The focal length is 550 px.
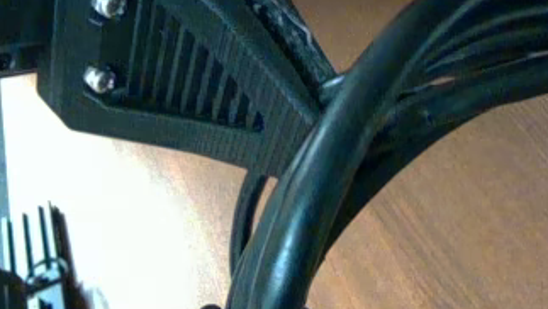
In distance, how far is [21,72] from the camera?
0.15 m

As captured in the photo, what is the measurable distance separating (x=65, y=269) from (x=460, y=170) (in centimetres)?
41.8

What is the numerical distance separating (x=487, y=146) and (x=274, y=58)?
502 millimetres

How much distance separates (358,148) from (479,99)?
30 mm

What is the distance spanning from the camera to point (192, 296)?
0.55m

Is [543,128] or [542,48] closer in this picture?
[542,48]

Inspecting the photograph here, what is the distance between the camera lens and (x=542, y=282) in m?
0.48

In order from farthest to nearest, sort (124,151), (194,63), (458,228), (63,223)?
(124,151), (63,223), (458,228), (194,63)

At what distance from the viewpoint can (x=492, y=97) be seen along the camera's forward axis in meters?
0.10

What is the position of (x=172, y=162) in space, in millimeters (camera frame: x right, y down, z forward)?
(-121, 9, 650)

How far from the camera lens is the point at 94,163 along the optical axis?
26.68 inches

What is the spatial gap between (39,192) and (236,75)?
621 mm

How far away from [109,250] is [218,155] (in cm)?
50.7

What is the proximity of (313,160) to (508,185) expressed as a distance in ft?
1.66

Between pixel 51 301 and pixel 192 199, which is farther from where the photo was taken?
pixel 192 199

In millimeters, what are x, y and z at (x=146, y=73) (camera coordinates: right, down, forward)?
(-32, -20, 135)

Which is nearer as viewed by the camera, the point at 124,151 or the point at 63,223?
the point at 63,223

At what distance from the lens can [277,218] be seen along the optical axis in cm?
8.4

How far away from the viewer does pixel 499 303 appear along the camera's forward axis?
1.565 ft

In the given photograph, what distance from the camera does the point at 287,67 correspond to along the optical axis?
0.12 m

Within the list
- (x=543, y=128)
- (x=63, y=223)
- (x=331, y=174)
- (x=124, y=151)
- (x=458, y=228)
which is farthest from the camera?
(x=124, y=151)

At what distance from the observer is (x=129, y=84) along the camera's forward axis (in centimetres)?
14.0

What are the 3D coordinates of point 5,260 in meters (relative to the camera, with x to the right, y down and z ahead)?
(-0.293, 0.116, 0.594)
